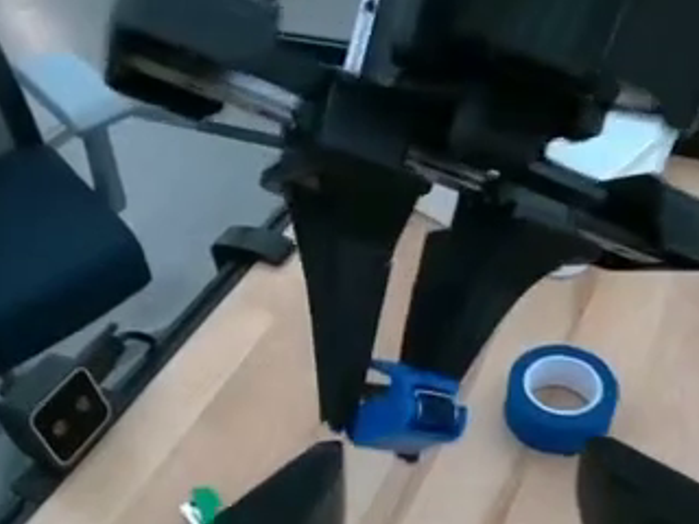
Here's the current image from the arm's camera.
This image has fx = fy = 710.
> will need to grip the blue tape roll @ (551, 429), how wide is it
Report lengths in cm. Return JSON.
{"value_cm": 6}
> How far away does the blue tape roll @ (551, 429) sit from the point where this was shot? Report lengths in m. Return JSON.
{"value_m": 0.37}
